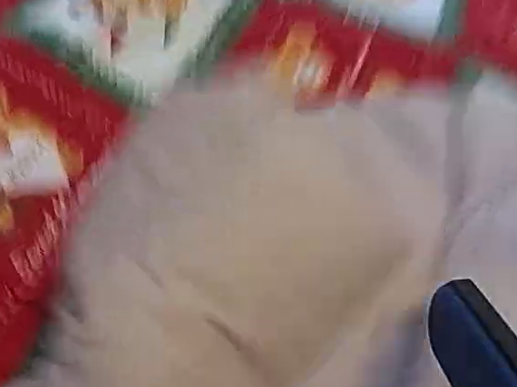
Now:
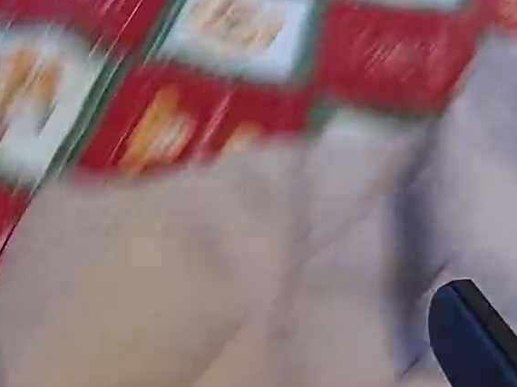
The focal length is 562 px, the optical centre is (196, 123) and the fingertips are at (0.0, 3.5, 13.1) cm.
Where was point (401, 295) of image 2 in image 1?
out of view
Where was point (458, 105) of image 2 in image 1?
out of view
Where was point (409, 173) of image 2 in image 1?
out of view
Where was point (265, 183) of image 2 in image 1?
[421, 130]
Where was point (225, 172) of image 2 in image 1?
[374, 113]
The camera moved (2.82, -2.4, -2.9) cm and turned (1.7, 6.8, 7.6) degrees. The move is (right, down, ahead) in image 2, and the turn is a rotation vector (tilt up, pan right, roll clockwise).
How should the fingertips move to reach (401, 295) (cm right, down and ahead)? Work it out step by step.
Same point in image 1: out of view, so can't triangulate
Depth by eye ≈ 17.8 cm
Right of the camera ≈ 7.1 cm
Down from the camera ≈ 5.9 cm
Offset = (right, down, depth) - fingertips = (7.1, 5.9, 17.8) - (0.0, 3.5, 13.1) = (7.1, 2.4, 4.7) cm
Between the fingers? no
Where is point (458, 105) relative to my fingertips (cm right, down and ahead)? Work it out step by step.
Same point in image 1: out of view, so can't triangulate
Depth by eye ≈ 19.4 cm
Right of the camera ≈ 9.8 cm
Down from the camera ≈ -0.7 cm
Offset = (right, down, depth) - fingertips = (9.8, -0.7, 19.4) - (0.0, 3.5, 13.1) = (9.8, -4.2, 6.3) cm
Between the fingers? no
